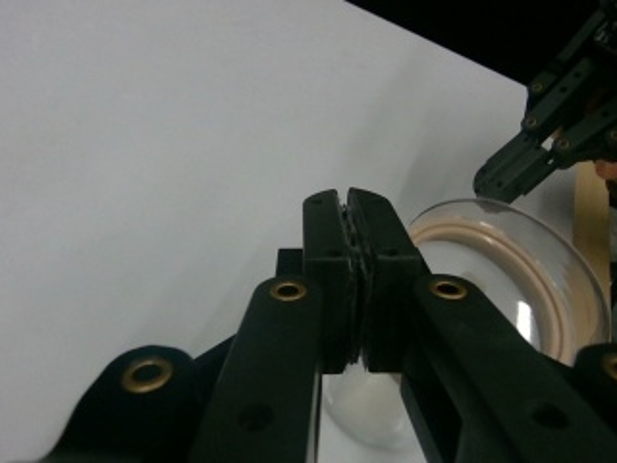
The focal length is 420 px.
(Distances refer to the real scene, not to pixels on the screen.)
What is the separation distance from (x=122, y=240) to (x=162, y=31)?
0.693 feet

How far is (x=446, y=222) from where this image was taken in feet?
0.567

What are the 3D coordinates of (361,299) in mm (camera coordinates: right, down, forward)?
(11, 15, 89)

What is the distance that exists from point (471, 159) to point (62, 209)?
305 mm

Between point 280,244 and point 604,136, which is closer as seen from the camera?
point 604,136

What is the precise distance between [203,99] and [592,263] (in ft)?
1.060

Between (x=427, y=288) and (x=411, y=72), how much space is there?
1.260 ft

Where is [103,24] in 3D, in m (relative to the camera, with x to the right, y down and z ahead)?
(-0.167, -0.169, 0.340)

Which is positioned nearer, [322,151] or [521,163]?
[521,163]

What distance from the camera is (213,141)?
0.294 metres

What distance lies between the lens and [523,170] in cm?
22.1

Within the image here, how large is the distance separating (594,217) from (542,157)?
7.16 inches

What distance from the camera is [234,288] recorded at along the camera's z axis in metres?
0.234

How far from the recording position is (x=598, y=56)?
21.3cm

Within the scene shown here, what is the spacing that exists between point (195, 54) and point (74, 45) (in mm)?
89

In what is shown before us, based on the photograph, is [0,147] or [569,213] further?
[569,213]

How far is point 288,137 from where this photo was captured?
1.032 ft

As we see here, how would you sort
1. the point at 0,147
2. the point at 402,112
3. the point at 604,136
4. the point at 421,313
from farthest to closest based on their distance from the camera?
the point at 402,112
the point at 0,147
the point at 604,136
the point at 421,313

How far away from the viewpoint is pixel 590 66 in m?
0.213

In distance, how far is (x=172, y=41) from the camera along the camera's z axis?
1.144 feet

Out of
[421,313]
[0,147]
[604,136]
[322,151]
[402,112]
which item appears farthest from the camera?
[402,112]

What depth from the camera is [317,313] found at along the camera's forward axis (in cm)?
7.0

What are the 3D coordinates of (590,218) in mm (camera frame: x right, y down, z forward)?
(239, -11, 348)
